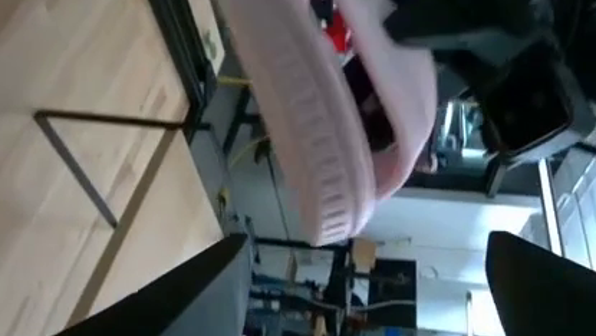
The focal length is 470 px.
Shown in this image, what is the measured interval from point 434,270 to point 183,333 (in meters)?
5.567

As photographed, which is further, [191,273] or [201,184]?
[201,184]

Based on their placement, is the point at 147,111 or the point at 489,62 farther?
the point at 147,111

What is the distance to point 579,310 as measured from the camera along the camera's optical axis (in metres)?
0.069

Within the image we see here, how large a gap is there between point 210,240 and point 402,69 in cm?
40.3

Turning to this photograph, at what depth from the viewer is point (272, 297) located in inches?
133.49

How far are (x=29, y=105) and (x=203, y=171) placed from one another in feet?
8.707

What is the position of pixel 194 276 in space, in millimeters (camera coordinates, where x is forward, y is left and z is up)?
(82, 18, -19)

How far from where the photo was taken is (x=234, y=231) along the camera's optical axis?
372.1 cm

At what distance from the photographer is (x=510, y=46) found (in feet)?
0.737

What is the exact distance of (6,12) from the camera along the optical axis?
42.8cm

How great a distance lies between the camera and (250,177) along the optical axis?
3992 millimetres

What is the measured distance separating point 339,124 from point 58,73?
448 mm

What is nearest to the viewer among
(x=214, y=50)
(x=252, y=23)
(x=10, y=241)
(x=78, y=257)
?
(x=252, y=23)

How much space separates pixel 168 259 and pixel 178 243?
2.3 centimetres

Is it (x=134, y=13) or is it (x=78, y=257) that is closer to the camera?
(x=78, y=257)

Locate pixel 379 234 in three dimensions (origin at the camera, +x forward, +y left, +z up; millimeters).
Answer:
(5605, -1006, -813)

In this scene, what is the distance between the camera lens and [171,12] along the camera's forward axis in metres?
0.701

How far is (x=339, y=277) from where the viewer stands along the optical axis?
3324mm

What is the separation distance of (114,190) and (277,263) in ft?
12.255

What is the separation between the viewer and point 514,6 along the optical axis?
0.218 m

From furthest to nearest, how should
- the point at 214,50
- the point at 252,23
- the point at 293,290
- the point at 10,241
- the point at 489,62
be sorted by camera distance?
the point at 293,290
the point at 214,50
the point at 10,241
the point at 489,62
the point at 252,23

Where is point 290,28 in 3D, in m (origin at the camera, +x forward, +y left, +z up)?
(0.137, 0.002, 0.041)
